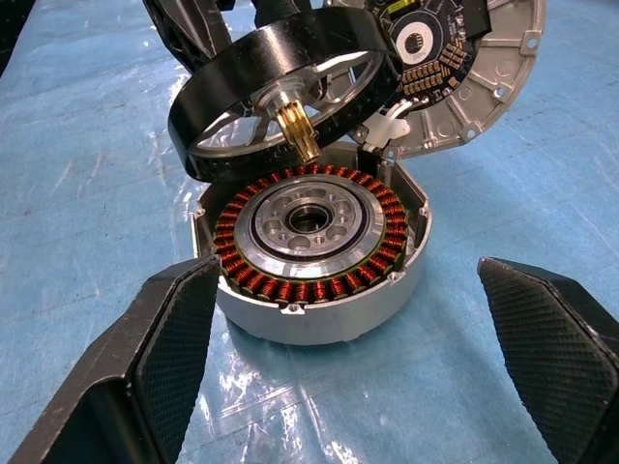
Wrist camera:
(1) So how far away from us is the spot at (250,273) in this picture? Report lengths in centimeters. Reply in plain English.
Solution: Seen from the camera, the spot at (250,273) lies at a depth of 13.6 cm.
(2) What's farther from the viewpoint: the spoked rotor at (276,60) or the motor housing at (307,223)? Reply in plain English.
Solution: Of the spoked rotor at (276,60) and the motor housing at (307,223), the one sitting further away is the motor housing.
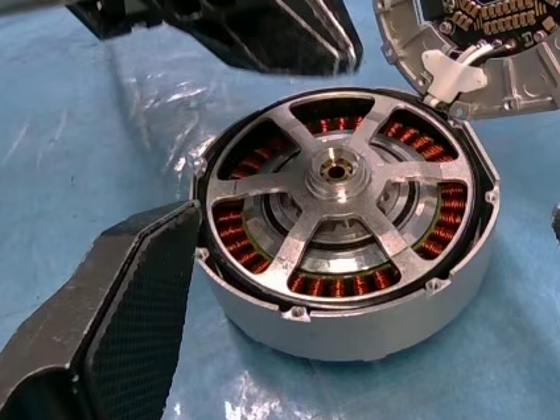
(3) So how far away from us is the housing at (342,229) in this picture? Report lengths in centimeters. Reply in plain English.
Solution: Seen from the camera, the housing at (342,229) lies at a depth of 14.4 cm.
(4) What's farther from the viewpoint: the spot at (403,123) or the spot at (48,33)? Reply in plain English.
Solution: Of the spot at (403,123) and the spot at (48,33), the one sitting further away is the spot at (48,33).
